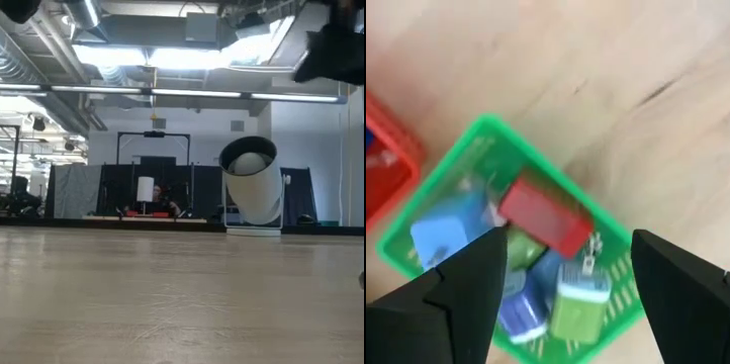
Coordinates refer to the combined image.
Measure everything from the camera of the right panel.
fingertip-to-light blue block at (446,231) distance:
3 inches.
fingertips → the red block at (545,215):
3 inches.
